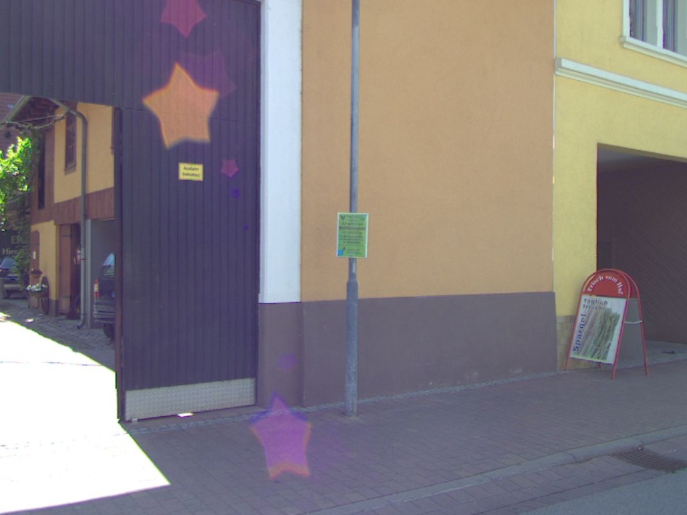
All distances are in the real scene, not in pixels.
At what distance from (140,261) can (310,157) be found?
209 centimetres

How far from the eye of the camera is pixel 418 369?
25.8 feet

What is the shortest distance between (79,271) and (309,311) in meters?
10.9

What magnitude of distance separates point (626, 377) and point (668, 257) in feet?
14.2

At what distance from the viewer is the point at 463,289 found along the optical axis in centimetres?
848

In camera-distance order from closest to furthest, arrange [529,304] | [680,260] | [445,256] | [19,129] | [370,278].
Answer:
1. [19,129]
2. [370,278]
3. [445,256]
4. [529,304]
5. [680,260]

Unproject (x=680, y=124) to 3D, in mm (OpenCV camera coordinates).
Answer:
(5785, -2223, 12331)

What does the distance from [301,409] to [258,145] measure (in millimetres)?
2658

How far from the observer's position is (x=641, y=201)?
1441 cm

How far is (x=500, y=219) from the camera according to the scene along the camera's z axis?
9002mm

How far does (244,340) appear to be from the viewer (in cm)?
647

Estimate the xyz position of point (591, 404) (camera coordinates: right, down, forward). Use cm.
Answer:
(303, 176, 866)

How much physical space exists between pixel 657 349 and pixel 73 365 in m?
11.6

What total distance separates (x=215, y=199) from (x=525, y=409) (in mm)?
4545

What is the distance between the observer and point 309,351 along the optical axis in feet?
22.3

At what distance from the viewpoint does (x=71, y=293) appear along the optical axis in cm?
1571

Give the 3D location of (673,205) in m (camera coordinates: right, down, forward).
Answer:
(6.42, -0.99, 13.96)

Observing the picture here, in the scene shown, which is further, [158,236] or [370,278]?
[370,278]

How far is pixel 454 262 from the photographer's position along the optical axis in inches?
330

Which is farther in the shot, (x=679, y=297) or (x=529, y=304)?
(x=679, y=297)

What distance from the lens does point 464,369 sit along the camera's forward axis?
8.38m

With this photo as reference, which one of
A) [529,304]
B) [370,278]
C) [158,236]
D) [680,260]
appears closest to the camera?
[158,236]

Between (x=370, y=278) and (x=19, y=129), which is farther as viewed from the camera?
(x=370, y=278)
